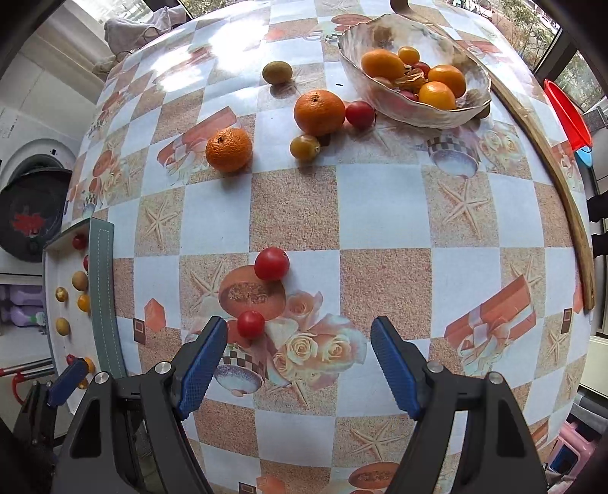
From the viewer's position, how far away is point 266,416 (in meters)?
0.159

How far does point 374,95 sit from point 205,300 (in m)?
0.199

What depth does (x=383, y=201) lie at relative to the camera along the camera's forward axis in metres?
0.154

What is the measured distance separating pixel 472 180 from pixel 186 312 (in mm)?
259

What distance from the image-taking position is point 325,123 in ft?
0.473

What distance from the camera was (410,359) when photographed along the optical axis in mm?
74

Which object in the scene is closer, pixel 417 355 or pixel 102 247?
pixel 417 355

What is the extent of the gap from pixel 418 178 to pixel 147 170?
0.261 m

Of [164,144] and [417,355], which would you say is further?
[164,144]

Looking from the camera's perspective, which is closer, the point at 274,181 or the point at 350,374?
the point at 350,374

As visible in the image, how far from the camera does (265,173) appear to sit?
0.567 feet

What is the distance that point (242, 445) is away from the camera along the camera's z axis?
0.525ft

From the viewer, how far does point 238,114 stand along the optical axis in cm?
18.3

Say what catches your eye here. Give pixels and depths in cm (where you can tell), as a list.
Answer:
- red cherry tomato (251,324): 15.0 cm
- glass bowl (437,114)

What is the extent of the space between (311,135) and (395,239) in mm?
97

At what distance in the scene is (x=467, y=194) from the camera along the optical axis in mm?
141

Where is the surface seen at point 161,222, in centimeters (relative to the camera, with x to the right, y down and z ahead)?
(-12.8, -3.5, 19.0)

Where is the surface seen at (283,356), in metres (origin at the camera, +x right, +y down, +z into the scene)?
(-0.011, 0.070, 0.160)
